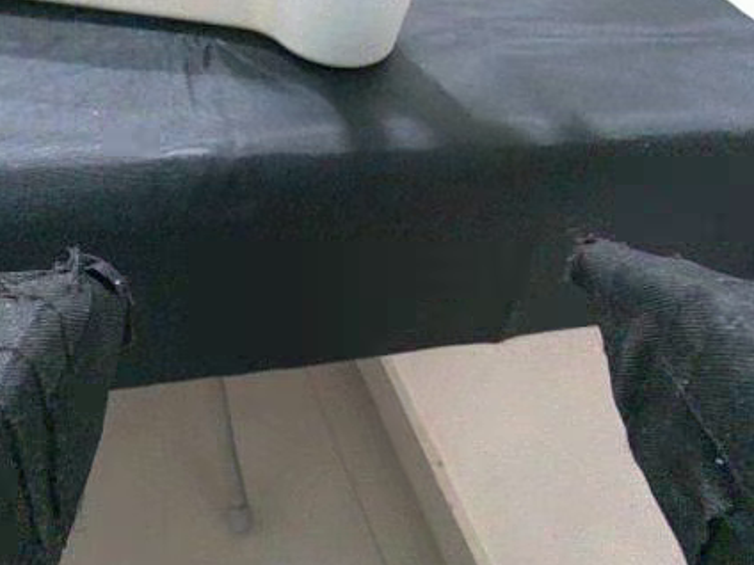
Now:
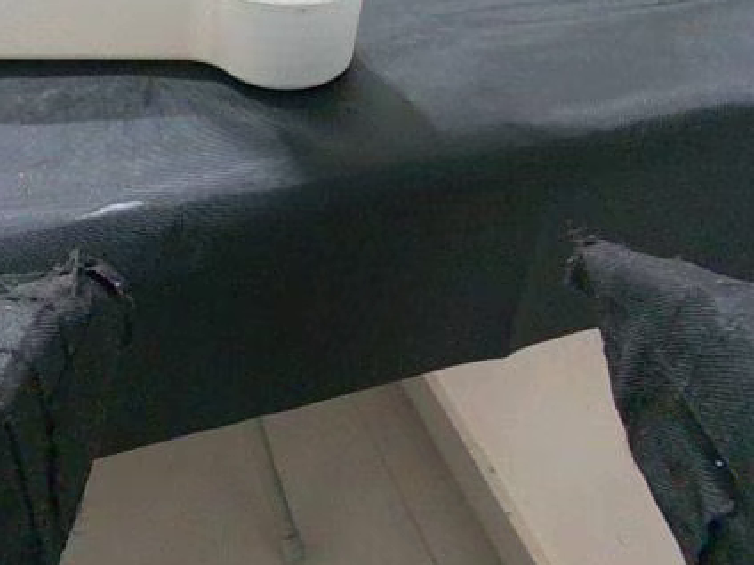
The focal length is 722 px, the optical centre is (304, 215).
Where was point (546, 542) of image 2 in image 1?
[485, 530]
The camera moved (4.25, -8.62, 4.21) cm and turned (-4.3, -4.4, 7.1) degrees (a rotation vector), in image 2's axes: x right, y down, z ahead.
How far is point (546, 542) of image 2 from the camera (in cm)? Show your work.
Same point in image 1: (485, 530)
Lens distortion: small
With the camera's turn undone = (485, 530) rotated by (4.3, 4.4, -7.1) degrees = (573, 446)
Parallax in y = 446 - 542 = -96 px
Pixels from centre = 446 - 215 = 231 px
Depth = (focal length · move down - pixels from centre · move ahead) / parallax = (722 · (-8.62) - 231 · 4.21) / (-96) = (-6223.64 - 972.51) / (-96) = -7196.15 / (-96) = 75.0 cm
